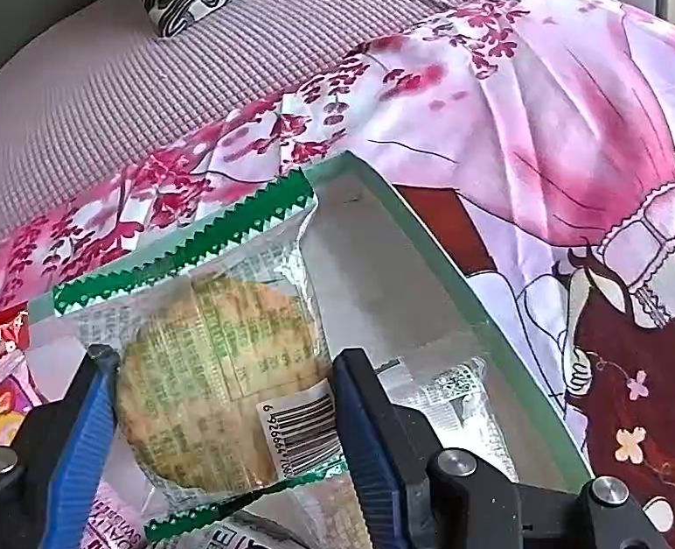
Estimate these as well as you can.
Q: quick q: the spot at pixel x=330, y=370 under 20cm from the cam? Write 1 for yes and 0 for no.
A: 1
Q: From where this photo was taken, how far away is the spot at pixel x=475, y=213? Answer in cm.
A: Looks like 25.1cm.
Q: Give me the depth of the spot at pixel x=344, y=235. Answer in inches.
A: 10.2in or so.
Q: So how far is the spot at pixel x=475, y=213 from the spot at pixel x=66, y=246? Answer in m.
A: About 0.250m apart.
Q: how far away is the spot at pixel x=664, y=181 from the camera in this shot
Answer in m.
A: Maybe 0.222m.
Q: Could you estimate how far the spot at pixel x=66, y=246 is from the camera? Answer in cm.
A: I'd say 31.8cm.
